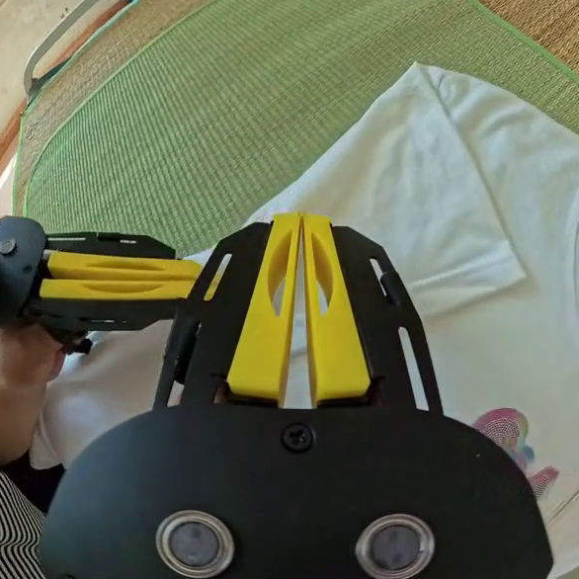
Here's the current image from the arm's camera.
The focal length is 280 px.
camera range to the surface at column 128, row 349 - 22.5 cm
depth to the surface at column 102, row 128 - 28.0 cm
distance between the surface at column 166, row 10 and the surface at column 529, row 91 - 55.8 cm
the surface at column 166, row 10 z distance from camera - 28.5 cm
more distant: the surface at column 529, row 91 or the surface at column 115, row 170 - the surface at column 115, row 170
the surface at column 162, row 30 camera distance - 27.5 cm
